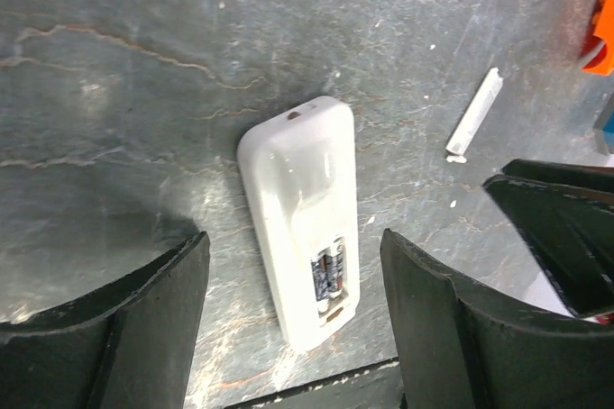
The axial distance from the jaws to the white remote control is 0.009 m.
